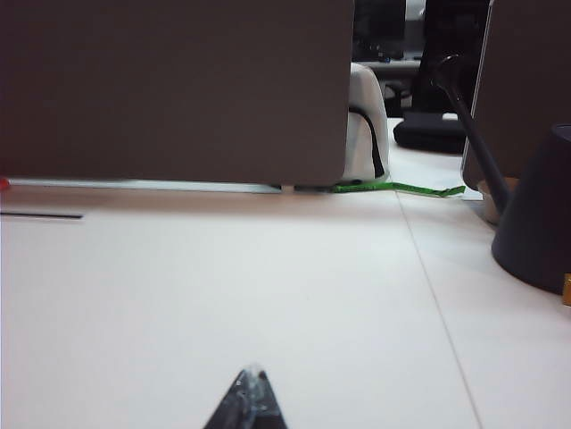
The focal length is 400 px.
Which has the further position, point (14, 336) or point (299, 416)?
point (14, 336)

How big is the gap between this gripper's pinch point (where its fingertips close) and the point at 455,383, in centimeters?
31.8

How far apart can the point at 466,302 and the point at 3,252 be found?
23.65 inches

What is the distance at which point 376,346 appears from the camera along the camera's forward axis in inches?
15.46

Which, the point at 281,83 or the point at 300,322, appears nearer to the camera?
the point at 300,322

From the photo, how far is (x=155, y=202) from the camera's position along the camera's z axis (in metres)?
0.72

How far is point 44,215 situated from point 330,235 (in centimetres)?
46.7

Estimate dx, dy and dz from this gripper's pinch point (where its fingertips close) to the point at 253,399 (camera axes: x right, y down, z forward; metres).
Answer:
(-0.021, 0.115, 0.239)

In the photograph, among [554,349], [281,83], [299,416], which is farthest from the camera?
[281,83]

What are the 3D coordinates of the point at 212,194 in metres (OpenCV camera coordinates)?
(-0.145, -0.035, 0.753)

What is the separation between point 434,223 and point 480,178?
128mm

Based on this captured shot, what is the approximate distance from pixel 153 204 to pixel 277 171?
224 mm

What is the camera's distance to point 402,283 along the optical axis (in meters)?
0.49

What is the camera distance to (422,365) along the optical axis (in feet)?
1.22

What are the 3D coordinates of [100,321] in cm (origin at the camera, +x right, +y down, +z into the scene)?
(-19.9, 11.3, 42.7)

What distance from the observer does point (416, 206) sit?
2.307 feet

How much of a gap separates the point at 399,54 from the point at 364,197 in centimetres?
394.6

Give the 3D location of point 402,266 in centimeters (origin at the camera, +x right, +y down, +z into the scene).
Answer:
(14.5, 6.9, 52.5)

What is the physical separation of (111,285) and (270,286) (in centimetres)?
19.0

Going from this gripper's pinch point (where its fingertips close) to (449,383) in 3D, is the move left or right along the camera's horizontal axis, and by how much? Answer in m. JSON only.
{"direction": "right", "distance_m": 0.146}

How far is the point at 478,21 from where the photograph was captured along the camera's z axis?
2.77 meters

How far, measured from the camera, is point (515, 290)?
48.0 centimetres

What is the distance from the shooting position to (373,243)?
1.905 feet

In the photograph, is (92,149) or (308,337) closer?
(308,337)

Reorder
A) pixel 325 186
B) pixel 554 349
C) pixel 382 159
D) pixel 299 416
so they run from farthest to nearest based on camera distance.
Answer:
pixel 382 159, pixel 325 186, pixel 554 349, pixel 299 416

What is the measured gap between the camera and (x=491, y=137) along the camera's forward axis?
67.2 centimetres

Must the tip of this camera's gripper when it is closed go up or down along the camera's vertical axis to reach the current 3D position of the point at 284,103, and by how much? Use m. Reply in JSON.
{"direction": "up", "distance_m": 0.219}
